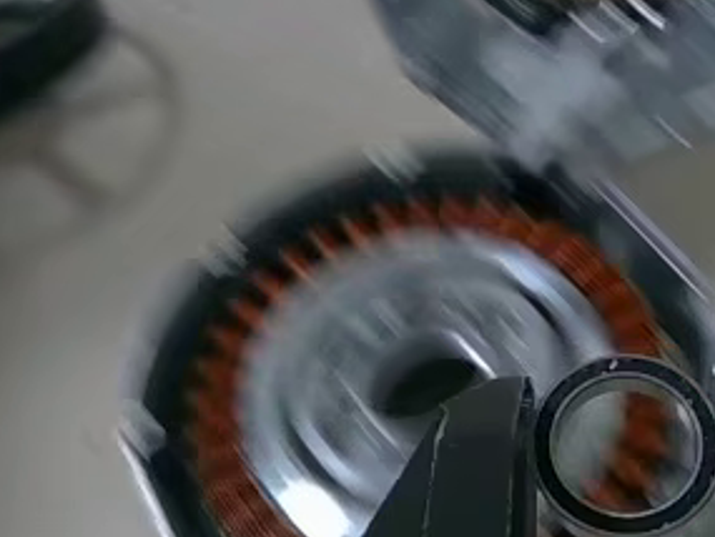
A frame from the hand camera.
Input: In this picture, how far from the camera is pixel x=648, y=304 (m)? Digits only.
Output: 0.158
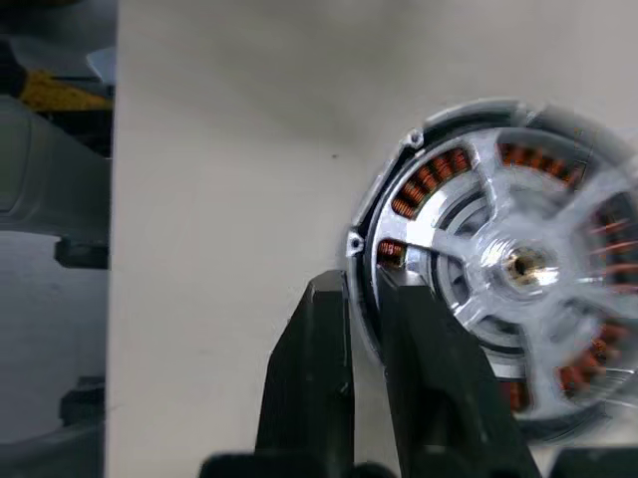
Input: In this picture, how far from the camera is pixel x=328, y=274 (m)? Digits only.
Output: 0.103
